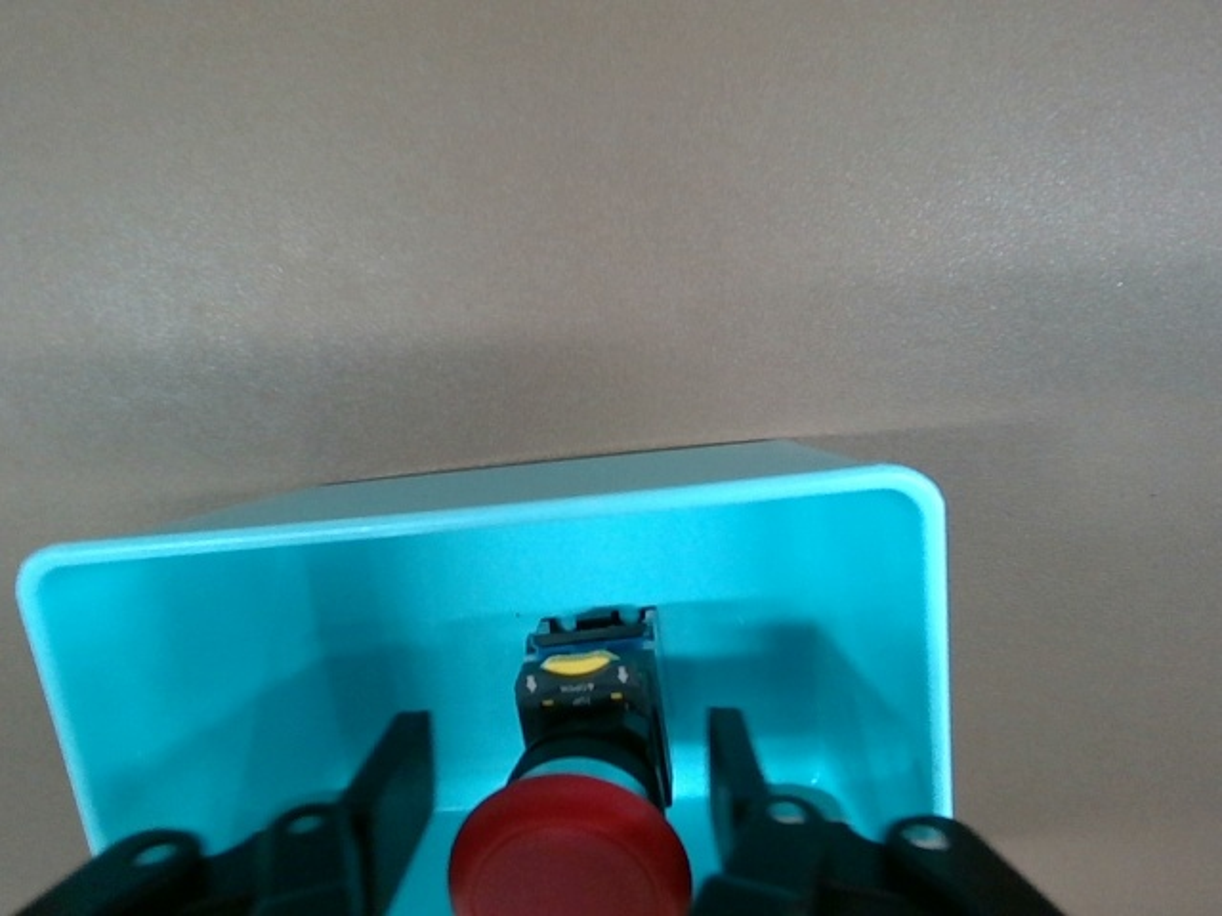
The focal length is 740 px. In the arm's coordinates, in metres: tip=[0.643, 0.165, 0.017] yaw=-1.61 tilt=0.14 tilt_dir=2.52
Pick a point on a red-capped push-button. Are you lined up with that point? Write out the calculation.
Red-capped push-button: pixel (571, 863)
Where the gripper would land: (584, 688)
Error right in the image ≈ 0.008 m
Error up in the image ≈ 0.016 m, ignoring height (the point only appears below the landing spot because of the viewpoint)
Image right, in the arm's axes = (cos(yaw), sin(yaw)) = (cos(-1.61), sin(-1.61)) = (-0.039, -0.999)
Image up, in the arm's axes = (-sin(yaw), cos(yaw)) = (0.999, -0.039)
Move = error right × image right + error up × image up = 0.008 × (-0.039, -0.999) + 0.016 × (0.999, -0.039) = (0.016, -0.009) m
Target = tip + move = (0.643, 0.165) + (0.016, -0.009) = (0.659, 0.156) m
Length of the move = √(0.016² + (-0.009)²) = 0.018 m
Lined up (within 0.02 m)? 0.018 < 0.02, so yes
